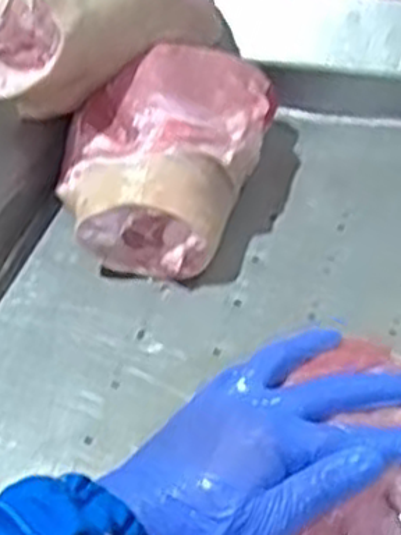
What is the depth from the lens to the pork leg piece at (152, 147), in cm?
84.0
